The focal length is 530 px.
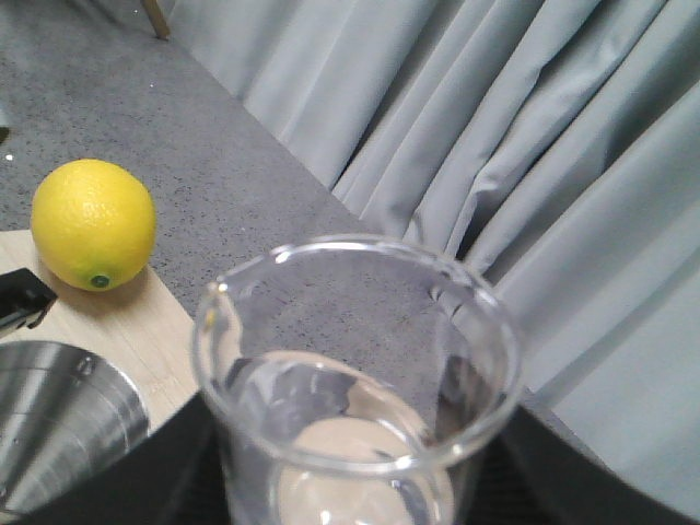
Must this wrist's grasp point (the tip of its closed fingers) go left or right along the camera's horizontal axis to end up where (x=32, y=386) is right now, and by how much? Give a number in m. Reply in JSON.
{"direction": "left", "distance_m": 0.116}

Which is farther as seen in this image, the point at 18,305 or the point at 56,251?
the point at 56,251

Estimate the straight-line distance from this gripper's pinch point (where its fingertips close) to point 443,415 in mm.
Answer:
21

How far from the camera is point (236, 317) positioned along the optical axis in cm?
9.1

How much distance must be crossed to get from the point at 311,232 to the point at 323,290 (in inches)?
18.20

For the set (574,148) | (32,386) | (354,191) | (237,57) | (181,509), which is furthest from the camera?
(237,57)

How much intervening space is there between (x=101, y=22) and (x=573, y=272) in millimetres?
643

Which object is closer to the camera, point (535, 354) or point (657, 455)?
point (657, 455)

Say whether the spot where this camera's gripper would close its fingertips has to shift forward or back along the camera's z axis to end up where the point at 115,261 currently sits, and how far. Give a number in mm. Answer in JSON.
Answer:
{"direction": "forward", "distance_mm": 169}

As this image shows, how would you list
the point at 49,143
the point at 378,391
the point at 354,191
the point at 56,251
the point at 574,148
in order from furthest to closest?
the point at 354,191, the point at 574,148, the point at 49,143, the point at 56,251, the point at 378,391

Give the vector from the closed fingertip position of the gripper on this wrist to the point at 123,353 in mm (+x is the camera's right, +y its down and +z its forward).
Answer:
(-128, 25, 179)

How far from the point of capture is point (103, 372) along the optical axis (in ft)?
0.66

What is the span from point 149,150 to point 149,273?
204mm

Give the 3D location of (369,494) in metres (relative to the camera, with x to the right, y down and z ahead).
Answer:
(0.002, 0.034, 0.075)

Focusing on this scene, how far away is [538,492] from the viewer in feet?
0.23

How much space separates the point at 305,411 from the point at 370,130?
602 mm

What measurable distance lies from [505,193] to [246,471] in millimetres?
496

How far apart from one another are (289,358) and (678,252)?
0.52 m

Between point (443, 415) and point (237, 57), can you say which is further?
point (237, 57)

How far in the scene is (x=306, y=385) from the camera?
0.10 meters

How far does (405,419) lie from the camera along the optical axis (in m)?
0.10

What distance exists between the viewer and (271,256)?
0.10 metres

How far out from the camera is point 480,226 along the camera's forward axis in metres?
0.57

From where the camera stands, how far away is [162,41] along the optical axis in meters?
0.76

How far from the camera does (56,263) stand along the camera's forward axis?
0.28m

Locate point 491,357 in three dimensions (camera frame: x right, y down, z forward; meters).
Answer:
(0.026, 0.020, 0.102)

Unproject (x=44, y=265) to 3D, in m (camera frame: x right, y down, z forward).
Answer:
(-0.178, 0.008, 0.312)
